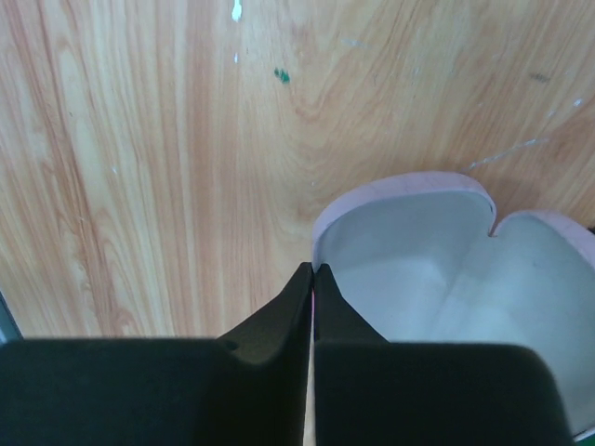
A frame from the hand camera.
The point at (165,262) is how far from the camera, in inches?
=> Its depth is about 8.4 in.
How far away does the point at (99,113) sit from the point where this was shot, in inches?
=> It's roughly 6.5 in from the lens.
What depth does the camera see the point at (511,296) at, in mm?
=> 152 mm.
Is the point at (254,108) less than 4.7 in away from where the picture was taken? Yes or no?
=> No
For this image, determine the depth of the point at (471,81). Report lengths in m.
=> Looks like 0.132 m.
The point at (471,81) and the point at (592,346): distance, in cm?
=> Straight line: 9.8 cm.
